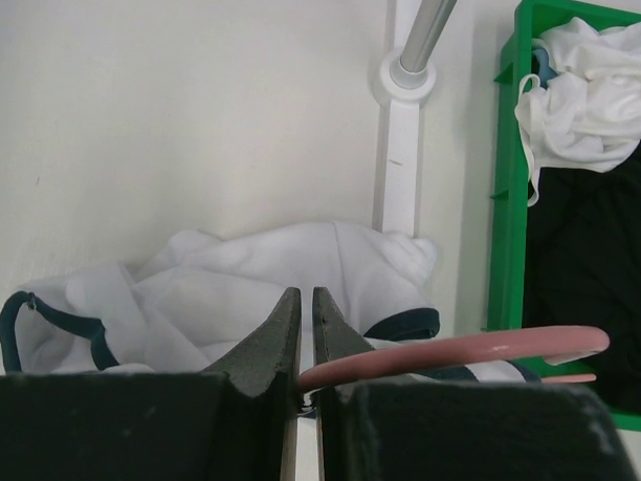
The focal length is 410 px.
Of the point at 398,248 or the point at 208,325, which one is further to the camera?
the point at 398,248

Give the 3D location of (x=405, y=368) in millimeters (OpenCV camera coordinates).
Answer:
(14, 21, 68)

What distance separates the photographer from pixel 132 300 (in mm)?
296

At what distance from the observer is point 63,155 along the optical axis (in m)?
0.36

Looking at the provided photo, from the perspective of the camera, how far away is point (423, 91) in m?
0.39

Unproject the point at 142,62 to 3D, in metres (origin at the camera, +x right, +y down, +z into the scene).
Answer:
(-0.170, -0.170, 0.388)

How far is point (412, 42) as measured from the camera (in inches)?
13.28

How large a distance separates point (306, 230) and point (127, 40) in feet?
0.85

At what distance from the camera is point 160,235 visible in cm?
36.3

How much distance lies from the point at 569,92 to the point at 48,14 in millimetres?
482

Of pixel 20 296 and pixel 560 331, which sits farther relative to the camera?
pixel 20 296

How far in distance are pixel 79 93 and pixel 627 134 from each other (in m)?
0.49

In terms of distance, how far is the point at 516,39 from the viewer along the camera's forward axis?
0.37m

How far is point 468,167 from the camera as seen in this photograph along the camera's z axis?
0.41 m

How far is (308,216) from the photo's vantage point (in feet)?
1.25

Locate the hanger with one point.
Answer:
(455,352)

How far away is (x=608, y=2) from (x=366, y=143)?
33.5 centimetres

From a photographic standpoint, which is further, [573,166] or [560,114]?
[573,166]
